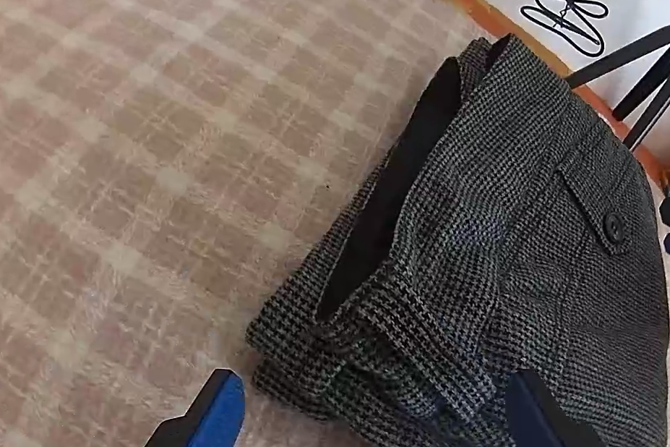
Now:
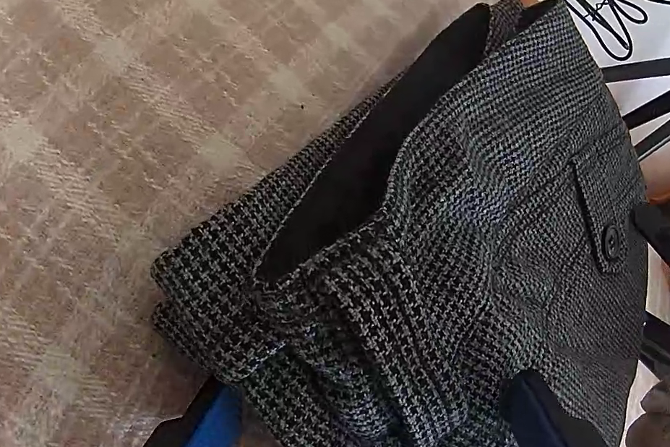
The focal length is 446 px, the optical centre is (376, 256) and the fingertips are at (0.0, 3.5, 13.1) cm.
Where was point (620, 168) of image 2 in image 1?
[608, 160]
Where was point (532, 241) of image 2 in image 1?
[537, 246]
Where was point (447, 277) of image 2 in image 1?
[459, 290]
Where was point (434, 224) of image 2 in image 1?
[441, 254]
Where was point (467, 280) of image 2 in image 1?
[475, 288]
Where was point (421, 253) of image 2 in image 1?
[436, 278]
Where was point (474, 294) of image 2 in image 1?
[483, 298]
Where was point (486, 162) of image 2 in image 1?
[479, 194]
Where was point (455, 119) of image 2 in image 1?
[443, 169]
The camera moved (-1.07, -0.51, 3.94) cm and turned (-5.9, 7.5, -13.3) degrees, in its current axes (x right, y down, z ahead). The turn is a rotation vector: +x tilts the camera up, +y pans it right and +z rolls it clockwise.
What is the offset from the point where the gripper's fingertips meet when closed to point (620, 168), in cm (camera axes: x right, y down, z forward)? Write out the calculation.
Match in image 1: (608, 160)
Lens distortion: noticeable, but triangulation still works here
Without the rotation = (608, 160) rotated by (5.9, -7.5, 13.3) degrees = (563, 166)
Parallax in x = 563 − 620 = -57 px
Pixels from centre = 563 − 376 = 187 px
Depth = (focal length × move right − pixels from centre × move ahead) ÷ parallax = (446 × (-1.07) − 187 × 3.94) ÷ (-57) = (-477.22 − 736.78) ÷ (-57) = -1214 ÷ (-57) = 21.3 cm
Right of the camera ≈ 13.4 cm
Down from the camera ≈ -4.8 cm
Offset = (right, down, depth) − fingertips = (13.4, -4.8, 21.3) − (0.0, 3.5, 13.1) = (13.4, -8.3, 8.2) cm
Between the fingers? no
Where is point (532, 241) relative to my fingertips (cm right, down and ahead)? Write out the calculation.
Match in image 1: (537, 246)
Lens distortion: small
Without the rotation = (537, 246) rotated by (5.9, -7.5, 13.3) degrees = (478, 231)
Parallax in x = 478 − 532 = -54 px
Pixels from centre = 478 − 376 = 102 px
Depth = (focal length × move right − pixels from centre × move ahead) ÷ parallax = (446 × (-1.07) − 102 × 3.94) ÷ (-54) = (-477.22 − 401.88) ÷ (-54) = -879.1 ÷ (-54) = 16.3 cm
Right of the camera ≈ 6.0 cm
Down from the camera ≈ -0.5 cm
Offset = (right, down, depth) − fingertips = (6.0, -0.5, 16.3) − (0.0, 3.5, 13.1) = (6.0, -4.0, 3.2) cm
Between the fingers? no
